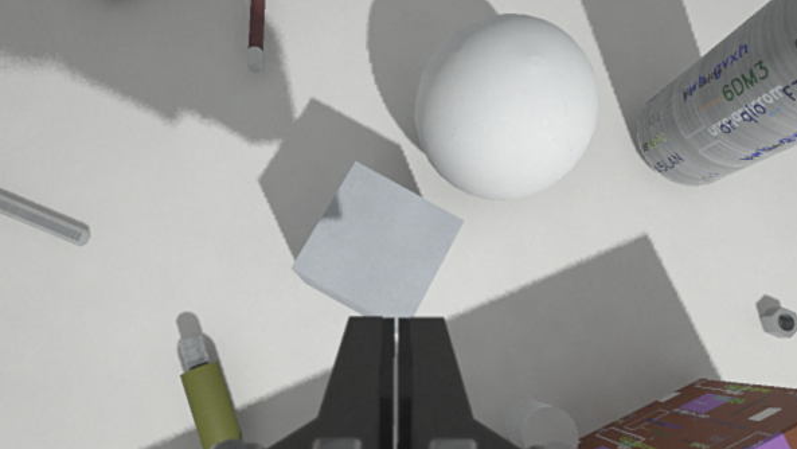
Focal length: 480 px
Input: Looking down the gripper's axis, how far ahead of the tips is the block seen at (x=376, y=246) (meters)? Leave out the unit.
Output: 0.070
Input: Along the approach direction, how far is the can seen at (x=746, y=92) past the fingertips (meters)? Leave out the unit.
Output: 0.092
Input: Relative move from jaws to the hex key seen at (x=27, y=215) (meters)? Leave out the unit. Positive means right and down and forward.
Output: -0.161, 0.000, 0.104
